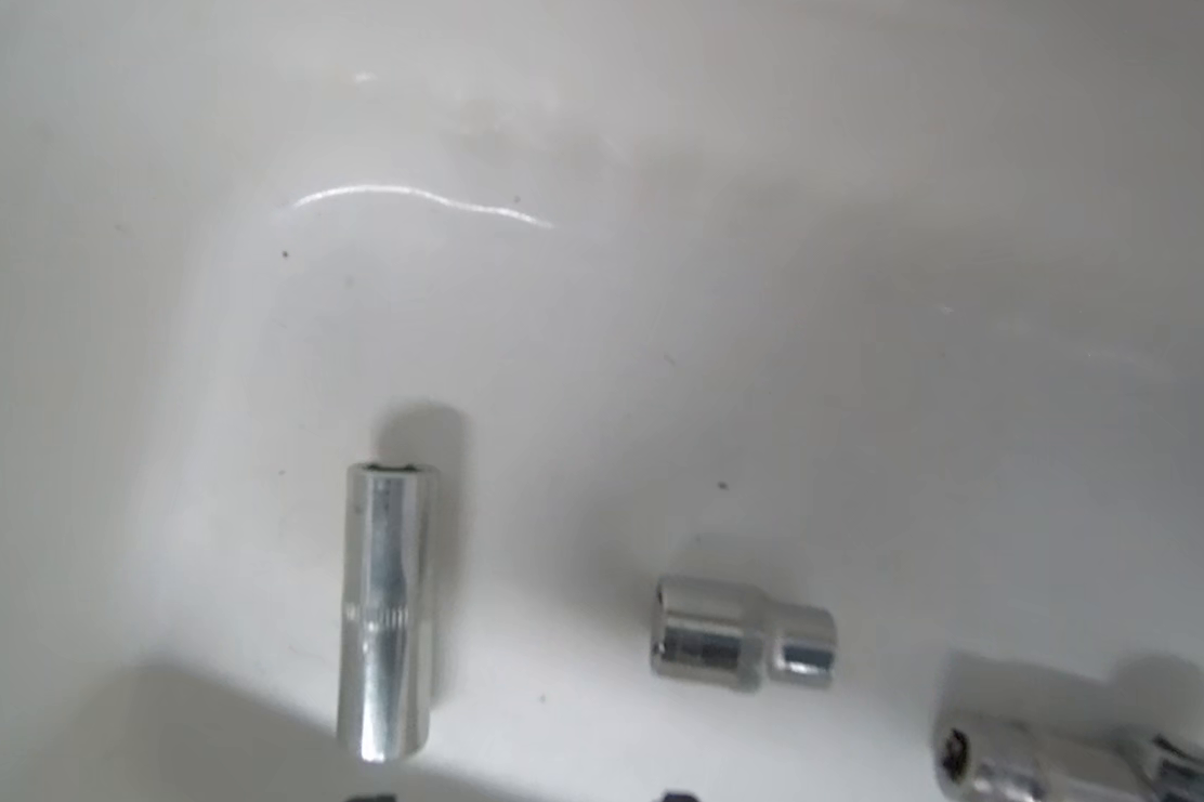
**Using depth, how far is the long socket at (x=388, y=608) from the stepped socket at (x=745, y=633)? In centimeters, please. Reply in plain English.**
The distance separating the long socket at (x=388, y=608) and the stepped socket at (x=745, y=633) is roughly 6.3 cm.

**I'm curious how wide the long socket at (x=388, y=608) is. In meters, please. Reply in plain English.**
A grasp on the long socket at (x=388, y=608) requires a jaw opening of about 0.017 m.

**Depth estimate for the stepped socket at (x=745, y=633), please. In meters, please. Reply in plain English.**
In camera coordinates, the stepped socket at (x=745, y=633) has a depth of 0.120 m.

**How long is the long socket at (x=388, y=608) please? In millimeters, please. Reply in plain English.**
Along its longest axis, the long socket at (x=388, y=608) measures 53 mm.

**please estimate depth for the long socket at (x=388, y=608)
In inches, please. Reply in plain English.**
Looking through the camera, the long socket at (x=388, y=608) is about 5.4 in away.

